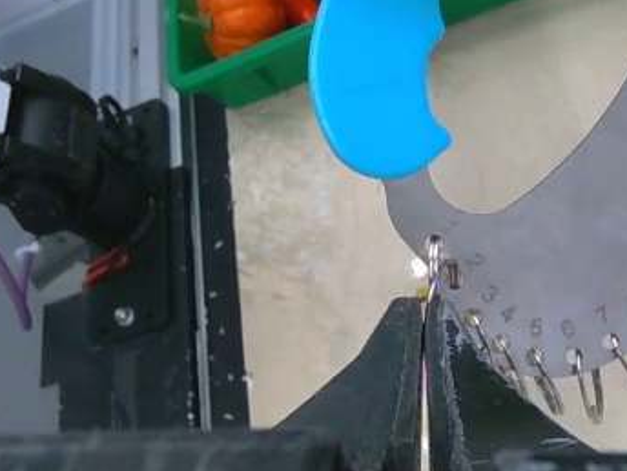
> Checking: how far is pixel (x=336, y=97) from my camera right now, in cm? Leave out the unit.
14.5
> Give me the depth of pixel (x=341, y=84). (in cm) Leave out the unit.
14.5
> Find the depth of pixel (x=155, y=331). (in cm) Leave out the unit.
53.7
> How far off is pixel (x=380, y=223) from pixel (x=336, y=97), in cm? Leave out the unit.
35.0
